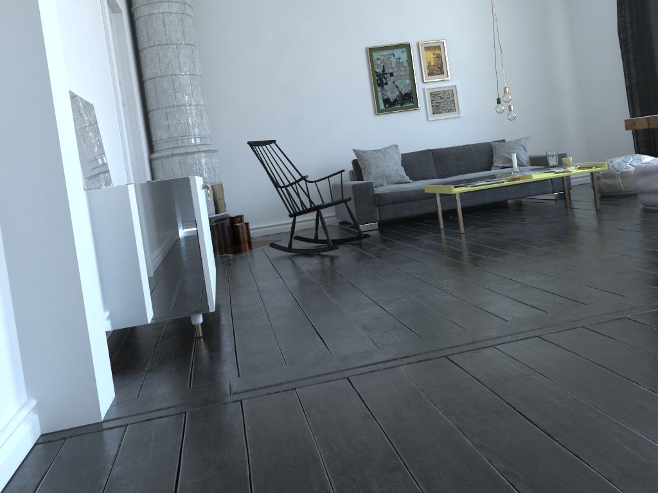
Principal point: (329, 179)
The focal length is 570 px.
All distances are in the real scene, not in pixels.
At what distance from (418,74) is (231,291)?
4265 mm

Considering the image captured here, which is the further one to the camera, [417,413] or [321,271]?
[321,271]

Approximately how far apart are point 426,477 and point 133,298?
1.63m

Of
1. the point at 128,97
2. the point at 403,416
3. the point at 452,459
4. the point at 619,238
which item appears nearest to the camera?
the point at 452,459

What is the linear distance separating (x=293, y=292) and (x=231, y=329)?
2.19ft

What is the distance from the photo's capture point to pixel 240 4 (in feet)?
21.2

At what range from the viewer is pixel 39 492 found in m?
1.38

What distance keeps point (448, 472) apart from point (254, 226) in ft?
17.6

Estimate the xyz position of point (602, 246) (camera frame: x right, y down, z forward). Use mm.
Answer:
(1605, 394, 3321)

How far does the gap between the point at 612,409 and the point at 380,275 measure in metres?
2.03

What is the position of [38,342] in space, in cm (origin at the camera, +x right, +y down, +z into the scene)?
(-88, 50, 172)

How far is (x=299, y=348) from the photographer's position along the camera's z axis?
7.25 ft

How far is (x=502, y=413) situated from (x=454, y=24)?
20.2 ft

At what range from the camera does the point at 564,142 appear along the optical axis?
7265 millimetres

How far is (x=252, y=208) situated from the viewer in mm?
6494

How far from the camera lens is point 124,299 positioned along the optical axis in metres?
2.44

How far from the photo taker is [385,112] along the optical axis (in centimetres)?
678

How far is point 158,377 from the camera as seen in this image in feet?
6.92

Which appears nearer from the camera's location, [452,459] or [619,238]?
[452,459]

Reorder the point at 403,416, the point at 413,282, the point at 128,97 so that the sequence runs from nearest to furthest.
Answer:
1. the point at 403,416
2. the point at 413,282
3. the point at 128,97

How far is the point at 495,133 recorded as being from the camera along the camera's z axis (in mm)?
7079

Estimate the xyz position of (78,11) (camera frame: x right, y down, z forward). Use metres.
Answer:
(-1.47, -0.99, 3.33)

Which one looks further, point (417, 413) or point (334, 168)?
point (334, 168)
